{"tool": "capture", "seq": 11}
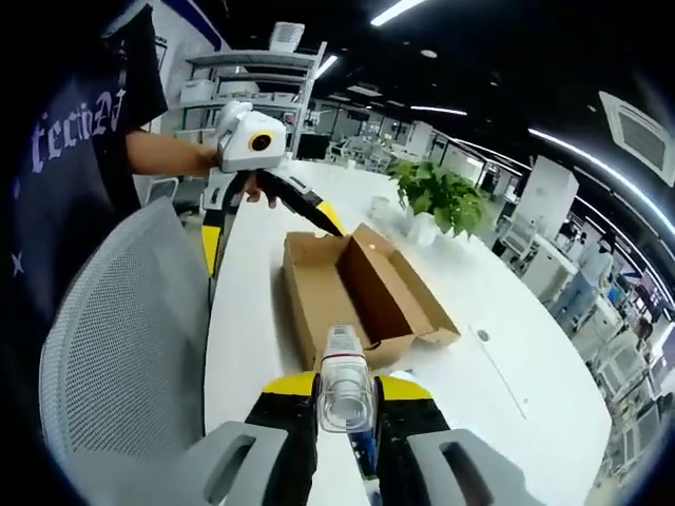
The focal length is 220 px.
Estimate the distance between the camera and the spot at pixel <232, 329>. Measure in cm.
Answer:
From the lens, the spot at pixel <232, 329> is about 33.3 centimeters away.
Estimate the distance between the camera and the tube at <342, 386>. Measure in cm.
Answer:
The range from the camera to the tube at <342, 386> is 9.5 centimeters.
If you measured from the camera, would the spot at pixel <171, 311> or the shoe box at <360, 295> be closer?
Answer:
Of the spot at pixel <171, 311> and the shoe box at <360, 295>, nearest the camera position is the spot at pixel <171, 311>.
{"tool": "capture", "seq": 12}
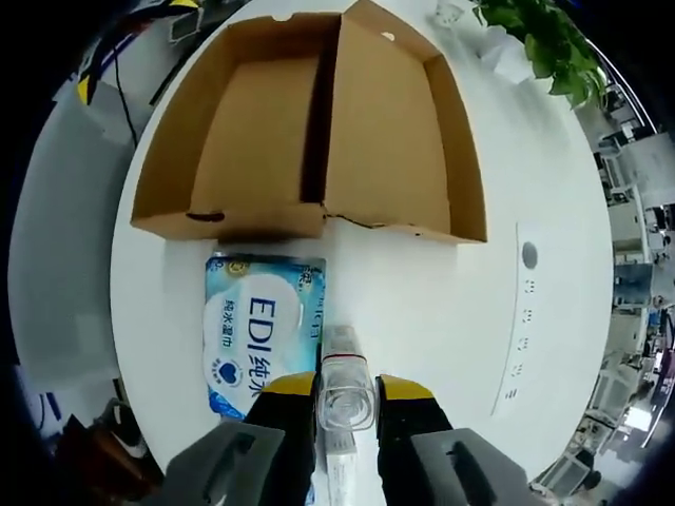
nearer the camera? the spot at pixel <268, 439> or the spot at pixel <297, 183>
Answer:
Of the spot at pixel <268, 439> and the spot at pixel <297, 183>, the lower depth value goes to the spot at pixel <268, 439>.
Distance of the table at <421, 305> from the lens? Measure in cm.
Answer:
Relative to the camera, the table at <421, 305> sits at a depth of 22.2 centimeters.
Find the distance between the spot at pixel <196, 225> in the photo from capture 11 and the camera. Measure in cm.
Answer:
The camera depth at the spot at pixel <196, 225> in the photo from capture 11 is 183.8 centimeters.
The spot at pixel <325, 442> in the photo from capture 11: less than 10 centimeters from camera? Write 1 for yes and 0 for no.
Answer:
0
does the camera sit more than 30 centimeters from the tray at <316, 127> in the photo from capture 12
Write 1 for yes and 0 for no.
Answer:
0
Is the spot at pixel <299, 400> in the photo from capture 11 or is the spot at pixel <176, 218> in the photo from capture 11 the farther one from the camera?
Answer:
Checking the spot at pixel <299, 400> in the photo from capture 11 against the spot at pixel <176, 218> in the photo from capture 11, the farther from the camera turns out to be the spot at pixel <176, 218> in the photo from capture 11.
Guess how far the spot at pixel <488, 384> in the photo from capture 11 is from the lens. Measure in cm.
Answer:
The range from the camera to the spot at pixel <488, 384> in the photo from capture 11 is 36.0 centimeters.
